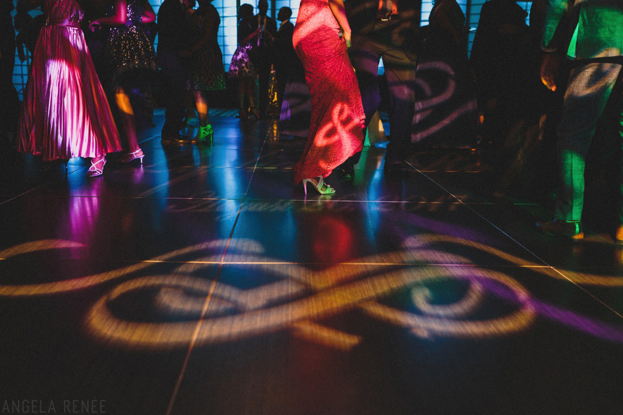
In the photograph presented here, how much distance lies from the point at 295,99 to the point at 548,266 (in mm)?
3839

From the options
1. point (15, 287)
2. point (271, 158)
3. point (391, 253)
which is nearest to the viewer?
point (15, 287)

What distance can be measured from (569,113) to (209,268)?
1.50m

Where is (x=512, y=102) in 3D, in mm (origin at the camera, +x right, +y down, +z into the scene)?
(1187, -617, 2707)

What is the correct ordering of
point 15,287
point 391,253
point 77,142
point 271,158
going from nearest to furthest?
point 15,287, point 391,253, point 77,142, point 271,158

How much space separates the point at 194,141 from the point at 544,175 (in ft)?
10.3

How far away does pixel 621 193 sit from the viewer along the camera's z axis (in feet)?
6.00

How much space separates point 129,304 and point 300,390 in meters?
0.58

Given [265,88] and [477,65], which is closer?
[477,65]

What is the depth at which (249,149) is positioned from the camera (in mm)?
4062

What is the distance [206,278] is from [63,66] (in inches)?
79.7

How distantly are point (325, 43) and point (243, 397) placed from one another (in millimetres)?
1825

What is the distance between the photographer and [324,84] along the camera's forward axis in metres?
2.36

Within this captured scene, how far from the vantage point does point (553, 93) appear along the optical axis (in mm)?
2324

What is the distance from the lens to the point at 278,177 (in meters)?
2.92

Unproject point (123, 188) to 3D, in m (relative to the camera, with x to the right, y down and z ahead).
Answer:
(-1.05, -0.11, 2.56)

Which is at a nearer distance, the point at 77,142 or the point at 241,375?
the point at 241,375

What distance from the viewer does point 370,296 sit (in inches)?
51.0

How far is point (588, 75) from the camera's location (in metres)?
1.74

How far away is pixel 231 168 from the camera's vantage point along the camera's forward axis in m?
3.16

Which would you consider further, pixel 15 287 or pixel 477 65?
pixel 477 65

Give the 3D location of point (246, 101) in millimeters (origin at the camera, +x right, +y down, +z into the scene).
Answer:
(-988, -1615, 7012)

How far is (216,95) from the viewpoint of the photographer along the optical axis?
33.1 feet
